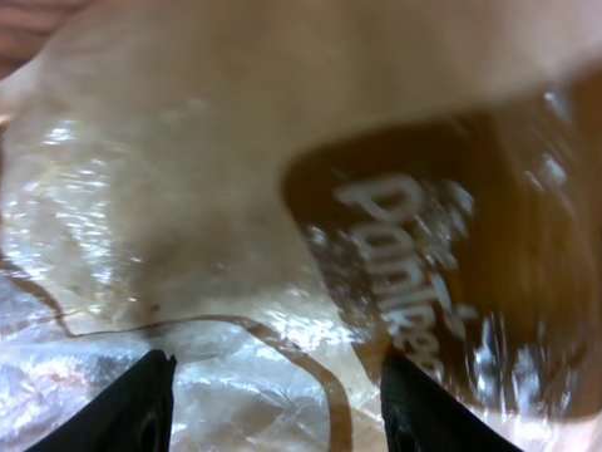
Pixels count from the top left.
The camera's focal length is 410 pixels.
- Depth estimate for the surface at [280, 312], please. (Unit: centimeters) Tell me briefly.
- Somewhere near 9.8 centimeters.
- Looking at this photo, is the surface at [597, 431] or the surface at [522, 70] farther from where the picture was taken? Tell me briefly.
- The surface at [597, 431], I'd say.
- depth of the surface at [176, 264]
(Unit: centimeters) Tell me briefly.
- 9.7 centimeters.
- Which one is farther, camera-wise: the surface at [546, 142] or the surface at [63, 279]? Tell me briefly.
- The surface at [63, 279] is further.
